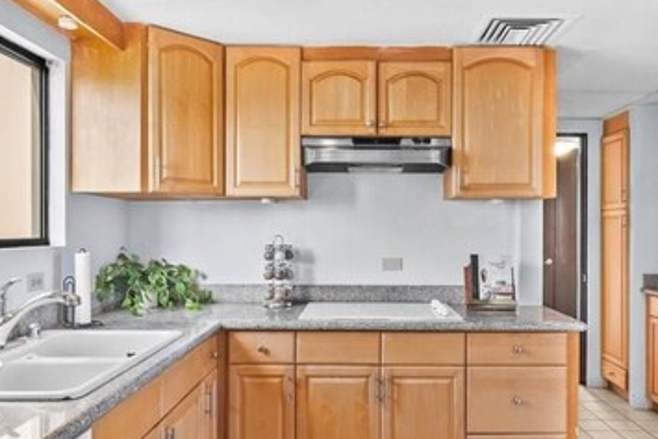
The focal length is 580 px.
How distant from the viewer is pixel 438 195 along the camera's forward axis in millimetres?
3337

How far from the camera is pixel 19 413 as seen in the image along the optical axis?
1.32 metres

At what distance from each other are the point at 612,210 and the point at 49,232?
157 inches

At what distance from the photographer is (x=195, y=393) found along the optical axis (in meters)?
2.27

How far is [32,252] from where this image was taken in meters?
2.38

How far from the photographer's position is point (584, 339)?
487cm

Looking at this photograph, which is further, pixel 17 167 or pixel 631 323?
pixel 631 323

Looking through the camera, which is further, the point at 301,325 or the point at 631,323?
the point at 631,323

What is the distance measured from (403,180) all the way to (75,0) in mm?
1835

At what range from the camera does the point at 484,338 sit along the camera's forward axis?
8.60 ft

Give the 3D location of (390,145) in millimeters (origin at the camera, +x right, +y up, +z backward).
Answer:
(307, 361, -2871)

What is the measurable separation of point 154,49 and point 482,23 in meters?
1.52

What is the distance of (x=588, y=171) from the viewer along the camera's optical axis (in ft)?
15.5

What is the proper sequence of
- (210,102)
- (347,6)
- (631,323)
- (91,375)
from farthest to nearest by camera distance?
(631,323), (210,102), (347,6), (91,375)

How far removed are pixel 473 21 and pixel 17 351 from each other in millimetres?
2262

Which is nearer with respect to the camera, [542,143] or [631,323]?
[542,143]

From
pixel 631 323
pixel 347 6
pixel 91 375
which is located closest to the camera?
pixel 91 375

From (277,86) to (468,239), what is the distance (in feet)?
4.47

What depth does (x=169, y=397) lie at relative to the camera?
197 cm

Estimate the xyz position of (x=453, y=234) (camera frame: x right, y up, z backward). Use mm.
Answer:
(724, -89, -3325)

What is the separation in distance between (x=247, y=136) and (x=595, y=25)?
5.72 feet

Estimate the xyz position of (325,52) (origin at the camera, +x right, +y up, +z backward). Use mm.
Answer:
(-12, 854, -3051)

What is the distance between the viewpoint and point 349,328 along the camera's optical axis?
8.65 ft
